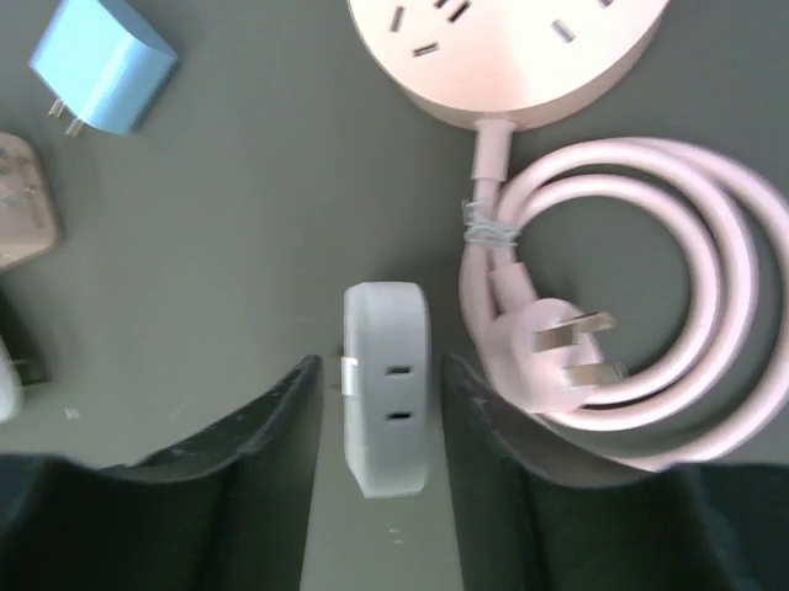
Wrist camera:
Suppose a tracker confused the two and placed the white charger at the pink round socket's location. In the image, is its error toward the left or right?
Right.

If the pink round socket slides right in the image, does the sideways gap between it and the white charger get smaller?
No.

